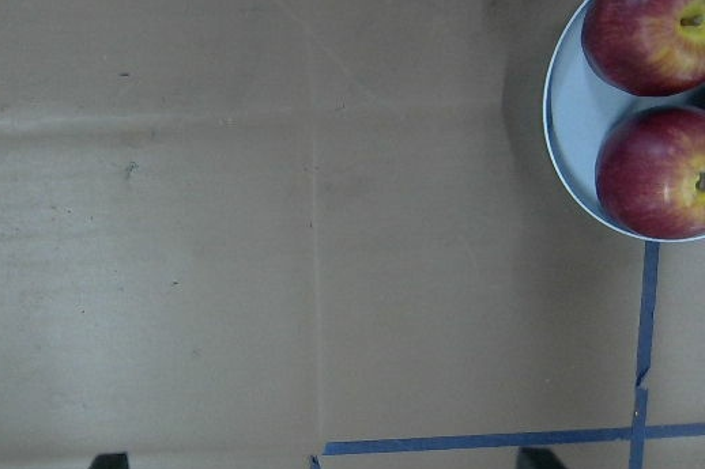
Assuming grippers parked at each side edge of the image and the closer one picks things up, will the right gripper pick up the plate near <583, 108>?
yes
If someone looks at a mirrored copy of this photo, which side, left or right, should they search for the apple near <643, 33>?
left
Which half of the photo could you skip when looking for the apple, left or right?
left
